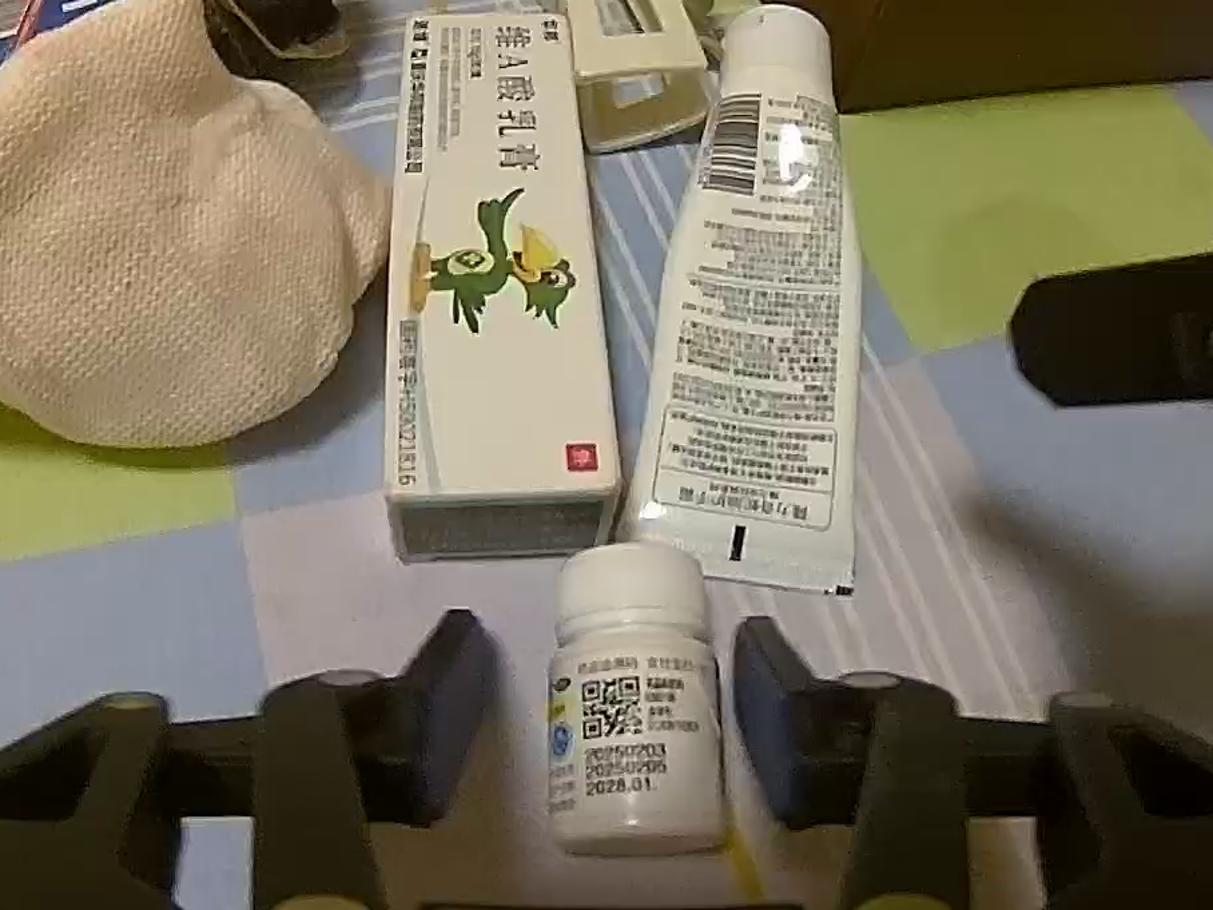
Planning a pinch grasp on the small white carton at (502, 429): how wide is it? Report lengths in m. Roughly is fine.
That'd be about 0.04 meters.
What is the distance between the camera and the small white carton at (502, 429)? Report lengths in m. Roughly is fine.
Depth: 0.17 meters.
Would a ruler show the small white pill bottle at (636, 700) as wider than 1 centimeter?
Yes.
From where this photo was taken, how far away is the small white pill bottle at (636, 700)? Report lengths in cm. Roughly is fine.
It's 14 centimeters away.
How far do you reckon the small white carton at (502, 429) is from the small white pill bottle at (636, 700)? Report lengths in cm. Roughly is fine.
I'd say 5 centimeters.
